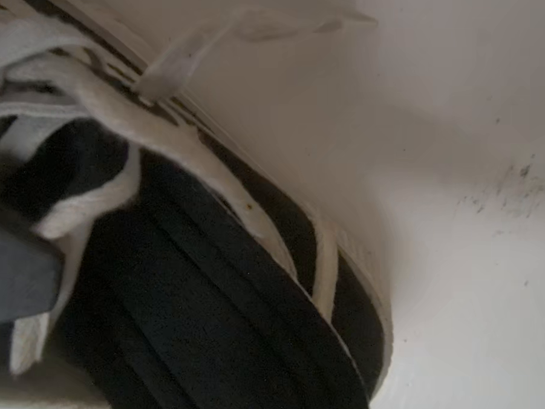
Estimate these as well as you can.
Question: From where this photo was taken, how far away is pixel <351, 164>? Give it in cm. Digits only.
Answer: 18.5

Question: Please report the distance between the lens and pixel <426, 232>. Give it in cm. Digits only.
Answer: 18.8

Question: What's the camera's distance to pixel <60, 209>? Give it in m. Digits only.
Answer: 0.099

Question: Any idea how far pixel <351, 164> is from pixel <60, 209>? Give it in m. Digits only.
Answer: 0.123

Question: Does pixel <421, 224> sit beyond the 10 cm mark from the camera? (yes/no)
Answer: Yes

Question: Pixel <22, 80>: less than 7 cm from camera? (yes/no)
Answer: No

